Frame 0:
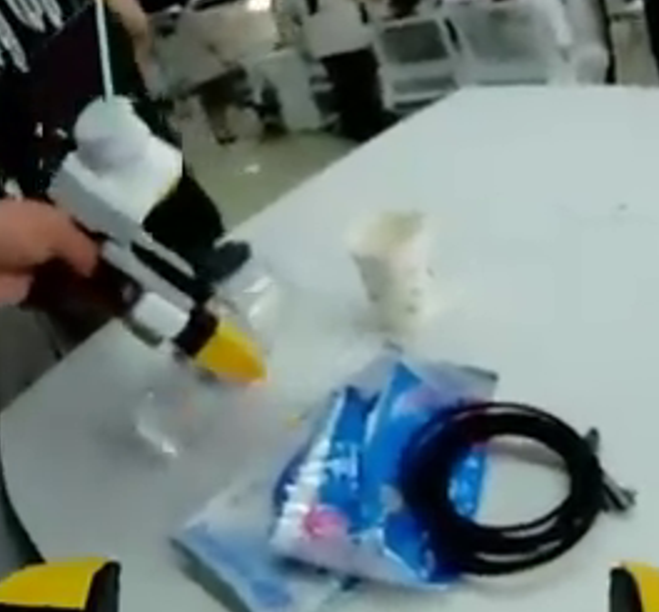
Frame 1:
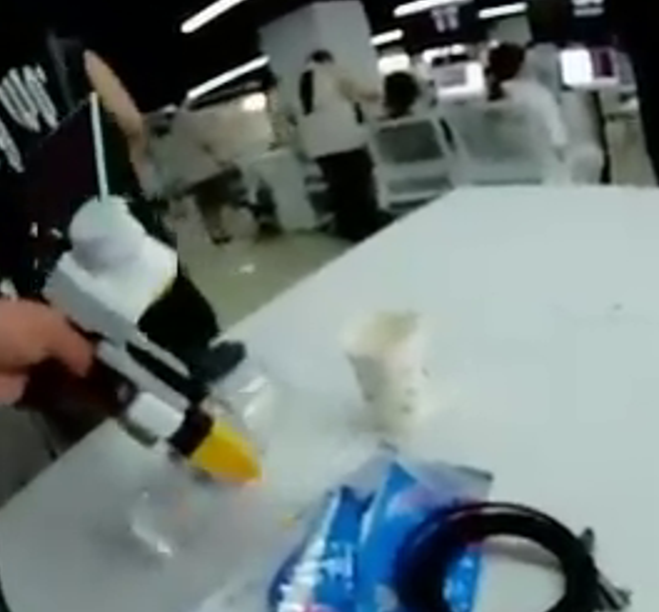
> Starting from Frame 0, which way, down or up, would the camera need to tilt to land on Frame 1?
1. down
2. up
2
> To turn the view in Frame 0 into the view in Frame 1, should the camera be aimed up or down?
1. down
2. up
2
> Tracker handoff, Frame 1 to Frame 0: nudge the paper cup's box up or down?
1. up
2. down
1
